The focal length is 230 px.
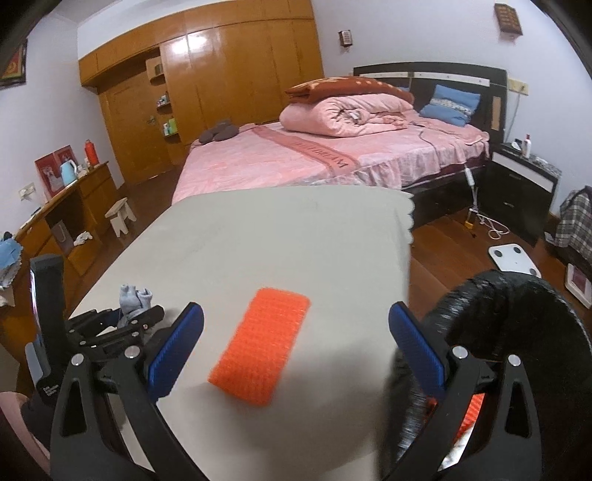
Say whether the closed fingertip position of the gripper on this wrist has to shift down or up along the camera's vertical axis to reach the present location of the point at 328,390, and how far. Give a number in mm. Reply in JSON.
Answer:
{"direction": "down", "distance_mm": 96}

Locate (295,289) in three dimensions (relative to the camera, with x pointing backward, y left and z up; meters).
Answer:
(-0.276, 0.002, -0.058)

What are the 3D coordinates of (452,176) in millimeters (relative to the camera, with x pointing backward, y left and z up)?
(-1022, -881, 375)

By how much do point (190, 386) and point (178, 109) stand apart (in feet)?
10.868

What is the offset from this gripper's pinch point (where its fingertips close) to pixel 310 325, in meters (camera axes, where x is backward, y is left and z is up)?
(-0.103, -0.014, -0.053)

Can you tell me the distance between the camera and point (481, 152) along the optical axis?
1.038 metres

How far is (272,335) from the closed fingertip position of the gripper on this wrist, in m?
0.110

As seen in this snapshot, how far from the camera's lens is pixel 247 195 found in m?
0.503

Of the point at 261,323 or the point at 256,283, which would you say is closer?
the point at 261,323

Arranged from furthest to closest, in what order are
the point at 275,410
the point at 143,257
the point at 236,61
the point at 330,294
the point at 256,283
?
the point at 236,61 → the point at 143,257 → the point at 256,283 → the point at 330,294 → the point at 275,410

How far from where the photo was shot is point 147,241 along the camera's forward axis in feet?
1.414

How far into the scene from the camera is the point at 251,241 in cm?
36.8

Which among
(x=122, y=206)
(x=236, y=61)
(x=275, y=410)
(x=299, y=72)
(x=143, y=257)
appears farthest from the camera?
(x=299, y=72)

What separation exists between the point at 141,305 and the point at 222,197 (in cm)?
36.5

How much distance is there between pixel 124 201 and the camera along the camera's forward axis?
167.1 centimetres

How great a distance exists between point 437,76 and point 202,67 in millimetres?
2789

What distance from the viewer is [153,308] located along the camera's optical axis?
20.4cm

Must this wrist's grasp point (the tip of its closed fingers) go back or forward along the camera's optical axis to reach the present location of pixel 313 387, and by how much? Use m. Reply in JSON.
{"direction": "forward", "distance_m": 0.047}

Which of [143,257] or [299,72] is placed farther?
[299,72]

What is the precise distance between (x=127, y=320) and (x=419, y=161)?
1.151 meters

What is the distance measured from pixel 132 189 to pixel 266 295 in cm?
383.0

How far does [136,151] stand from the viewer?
2.778 meters

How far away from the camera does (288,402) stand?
0.548ft

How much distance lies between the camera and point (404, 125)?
46.03 inches

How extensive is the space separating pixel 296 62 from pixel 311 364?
3650 mm

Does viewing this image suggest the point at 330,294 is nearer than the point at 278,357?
No

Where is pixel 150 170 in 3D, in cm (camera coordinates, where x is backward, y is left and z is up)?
(-303.4, 241.1, 119.7)
